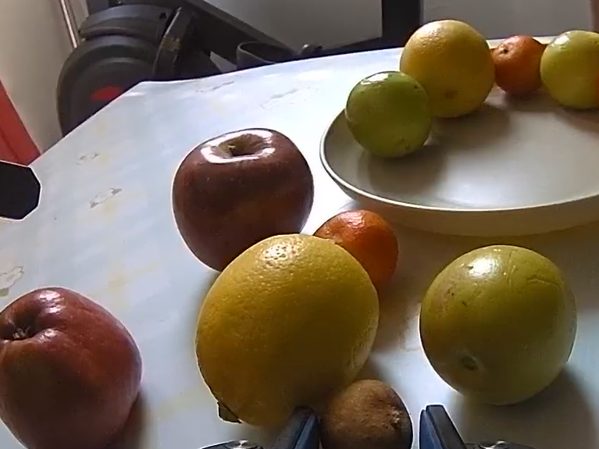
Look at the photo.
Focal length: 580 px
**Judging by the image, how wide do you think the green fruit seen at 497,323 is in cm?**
4.5

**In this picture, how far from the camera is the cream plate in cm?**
27.2

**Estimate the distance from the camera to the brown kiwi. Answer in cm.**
13.1

